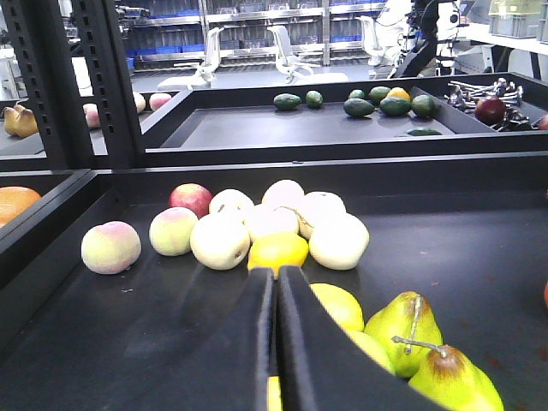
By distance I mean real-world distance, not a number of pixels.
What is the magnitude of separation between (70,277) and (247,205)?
0.286m

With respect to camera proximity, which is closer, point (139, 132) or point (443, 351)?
point (443, 351)

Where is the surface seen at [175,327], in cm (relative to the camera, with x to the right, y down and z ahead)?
(-11.8, 16.5, 52.3)

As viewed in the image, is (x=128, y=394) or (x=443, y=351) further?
(x=128, y=394)

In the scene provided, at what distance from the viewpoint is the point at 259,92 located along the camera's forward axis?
5.207 feet

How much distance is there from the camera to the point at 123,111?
84.2cm

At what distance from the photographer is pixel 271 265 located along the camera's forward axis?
56.5 cm

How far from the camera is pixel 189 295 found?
57.9 cm

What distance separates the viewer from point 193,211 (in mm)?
724

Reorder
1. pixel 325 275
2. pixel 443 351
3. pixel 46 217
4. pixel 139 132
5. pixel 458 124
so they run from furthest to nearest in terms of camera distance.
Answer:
1. pixel 458 124
2. pixel 139 132
3. pixel 46 217
4. pixel 325 275
5. pixel 443 351

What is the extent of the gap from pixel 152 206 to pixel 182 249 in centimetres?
21.8

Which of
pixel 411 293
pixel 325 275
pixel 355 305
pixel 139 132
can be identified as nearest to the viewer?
pixel 411 293

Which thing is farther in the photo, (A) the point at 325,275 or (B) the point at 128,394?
(A) the point at 325,275

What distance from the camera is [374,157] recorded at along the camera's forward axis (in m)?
0.904

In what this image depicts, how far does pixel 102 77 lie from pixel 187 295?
1.518 ft

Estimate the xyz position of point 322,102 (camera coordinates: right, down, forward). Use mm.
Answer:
(183, -324, 1511)

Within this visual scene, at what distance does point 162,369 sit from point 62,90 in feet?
2.076

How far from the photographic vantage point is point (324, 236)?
58.4 cm

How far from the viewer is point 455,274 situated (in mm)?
580

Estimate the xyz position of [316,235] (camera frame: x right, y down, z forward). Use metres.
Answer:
(0.063, 0.060, 0.595)

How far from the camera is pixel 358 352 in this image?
77mm

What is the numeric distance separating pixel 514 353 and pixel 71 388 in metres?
0.465

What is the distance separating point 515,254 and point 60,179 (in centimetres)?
82.3
